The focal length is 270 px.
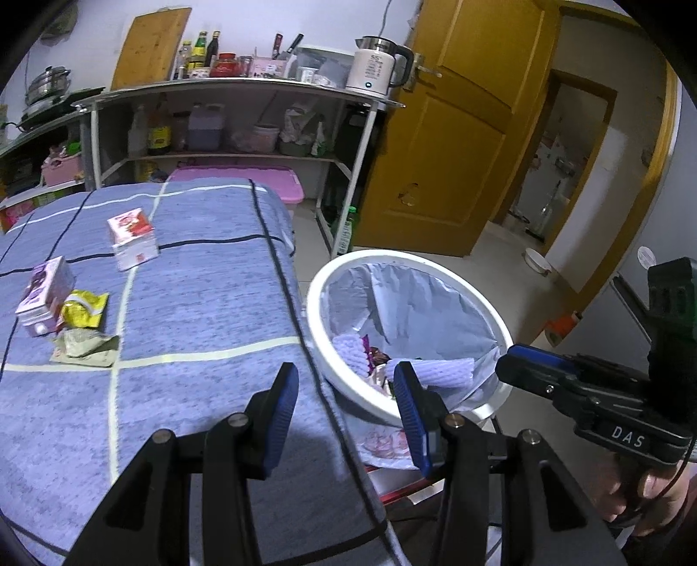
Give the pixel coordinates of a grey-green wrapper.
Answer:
(85, 346)

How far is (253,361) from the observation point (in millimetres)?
188

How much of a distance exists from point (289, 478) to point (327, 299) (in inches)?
7.80

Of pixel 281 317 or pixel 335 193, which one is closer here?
pixel 281 317

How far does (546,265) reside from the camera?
184.9 centimetres

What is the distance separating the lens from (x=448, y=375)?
11.10 inches

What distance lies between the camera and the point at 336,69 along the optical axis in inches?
30.30

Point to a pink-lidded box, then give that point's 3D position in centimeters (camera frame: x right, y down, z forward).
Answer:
(279, 181), at (-25.4, -45.2, 94.1)

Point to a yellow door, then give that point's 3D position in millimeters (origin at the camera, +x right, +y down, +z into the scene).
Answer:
(458, 131), at (521, -775, 980)

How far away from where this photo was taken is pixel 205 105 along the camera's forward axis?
77.9 cm

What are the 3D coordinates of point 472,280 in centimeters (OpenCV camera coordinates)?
(73.1, -11.0, 141.3)

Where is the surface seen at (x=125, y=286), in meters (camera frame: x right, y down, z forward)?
(-0.216, -0.012, 0.198)

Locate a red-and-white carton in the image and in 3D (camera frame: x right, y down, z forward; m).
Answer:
[133, 237], at (-0.216, -0.063, 0.206)

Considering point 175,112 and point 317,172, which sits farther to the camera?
point 317,172

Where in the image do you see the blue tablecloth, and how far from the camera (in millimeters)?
[196, 305], 209 millimeters

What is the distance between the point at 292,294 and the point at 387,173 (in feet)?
3.352

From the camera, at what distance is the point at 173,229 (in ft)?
0.910

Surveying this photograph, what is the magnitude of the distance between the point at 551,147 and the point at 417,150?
2.547 m

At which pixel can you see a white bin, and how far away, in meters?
(405, 261), 0.359 meters

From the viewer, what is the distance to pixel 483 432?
0.228ft

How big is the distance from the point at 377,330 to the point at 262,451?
1.152 ft

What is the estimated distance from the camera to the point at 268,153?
1.007 metres

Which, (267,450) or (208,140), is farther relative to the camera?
(208,140)
